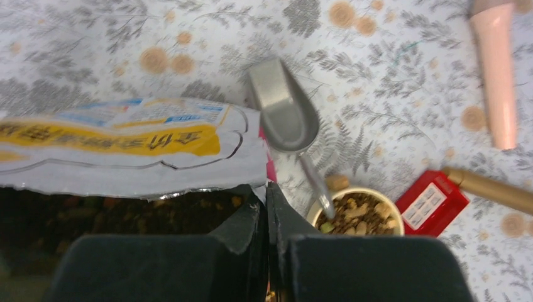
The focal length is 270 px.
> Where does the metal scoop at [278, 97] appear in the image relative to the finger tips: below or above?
In the image, the metal scoop at [278, 97] is above the finger tips.
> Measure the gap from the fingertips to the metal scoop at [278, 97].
It measures 271 millimetres.
